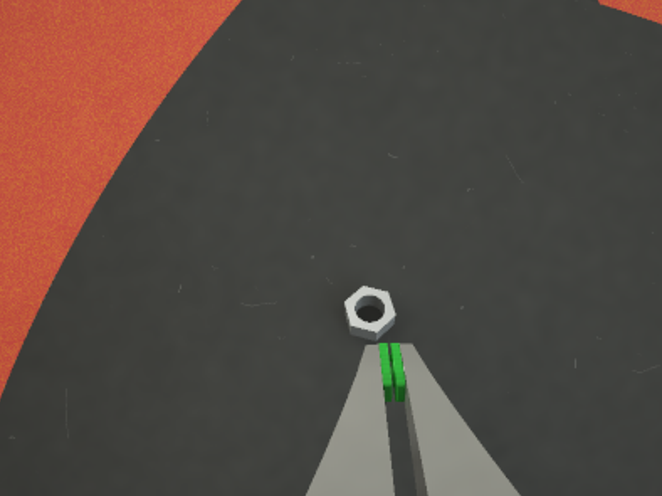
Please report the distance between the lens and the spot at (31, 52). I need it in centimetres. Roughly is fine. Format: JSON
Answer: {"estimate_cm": 153}
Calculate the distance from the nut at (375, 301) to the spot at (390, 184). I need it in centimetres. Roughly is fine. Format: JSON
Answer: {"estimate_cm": 7}
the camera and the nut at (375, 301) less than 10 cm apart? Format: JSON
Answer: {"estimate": false}
